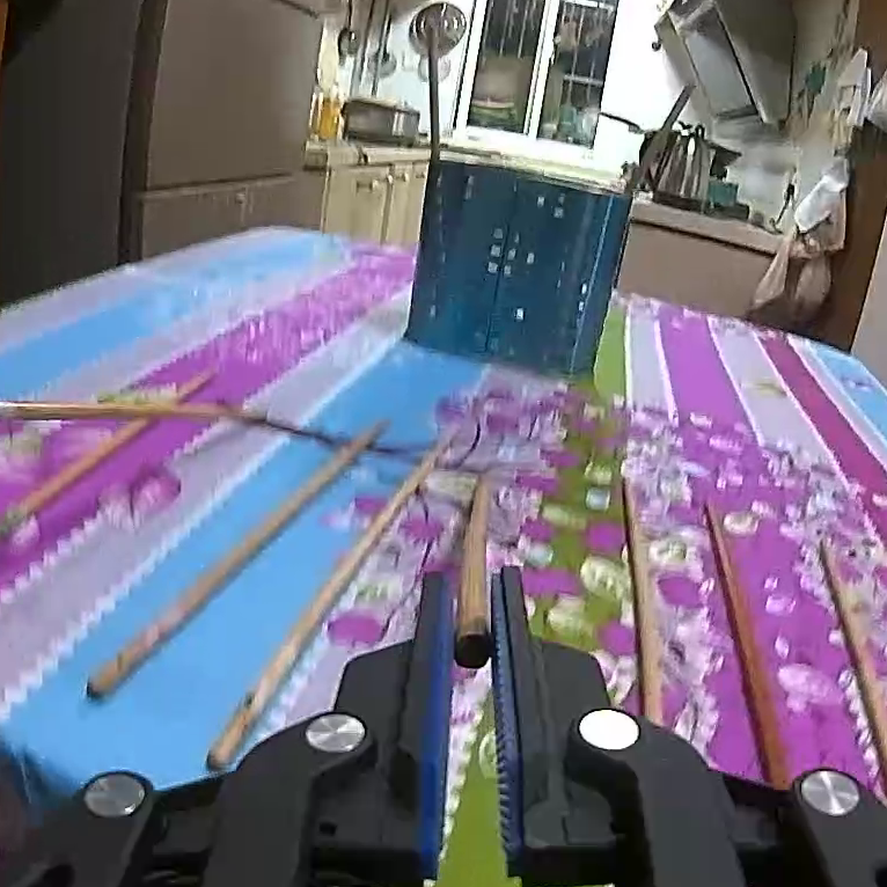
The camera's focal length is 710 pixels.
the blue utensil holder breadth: 146mm
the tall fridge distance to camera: 894mm
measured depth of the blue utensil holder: 489mm
